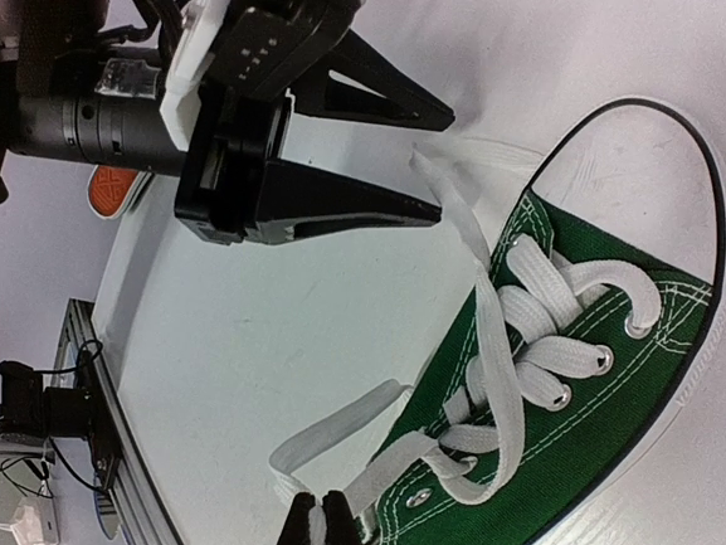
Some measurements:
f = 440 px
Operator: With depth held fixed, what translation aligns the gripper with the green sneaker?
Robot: Move the gripper 7.1 cm to the right and 2.4 cm up.
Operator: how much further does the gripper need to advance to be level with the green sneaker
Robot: Approx. 2.8 cm.
